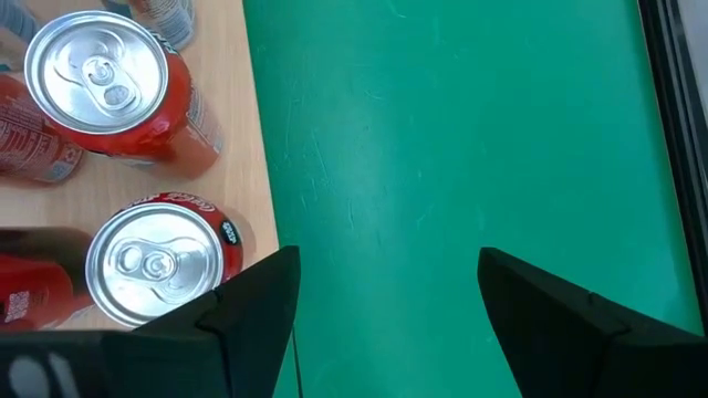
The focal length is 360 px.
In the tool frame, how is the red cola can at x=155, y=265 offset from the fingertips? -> 93 millimetres left, then 21 millimetres down, then 33 millimetres forward
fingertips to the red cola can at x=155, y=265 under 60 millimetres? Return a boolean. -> False
